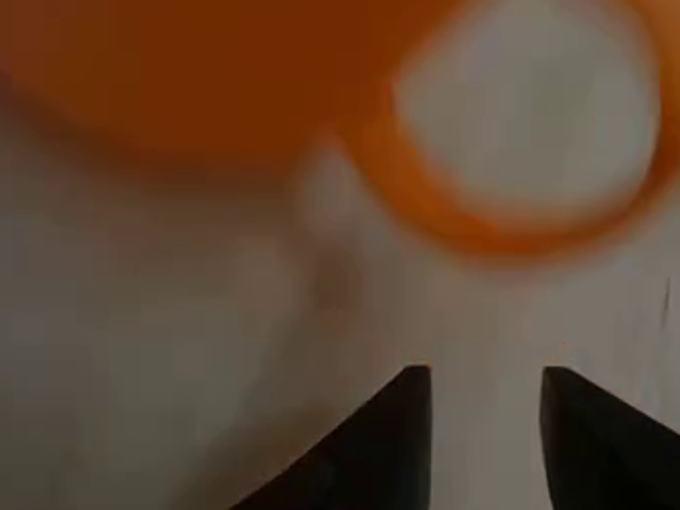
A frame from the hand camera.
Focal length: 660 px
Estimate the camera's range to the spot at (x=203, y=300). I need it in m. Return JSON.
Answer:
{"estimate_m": 0.119}
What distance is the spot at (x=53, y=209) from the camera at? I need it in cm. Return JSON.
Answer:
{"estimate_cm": 11.4}
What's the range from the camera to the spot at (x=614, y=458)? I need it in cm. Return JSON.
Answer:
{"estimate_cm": 6.9}
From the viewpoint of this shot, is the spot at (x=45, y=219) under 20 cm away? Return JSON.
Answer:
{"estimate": true}
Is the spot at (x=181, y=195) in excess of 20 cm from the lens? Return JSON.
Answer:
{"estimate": false}
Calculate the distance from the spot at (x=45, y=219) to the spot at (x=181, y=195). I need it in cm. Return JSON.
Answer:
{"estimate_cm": 2.2}
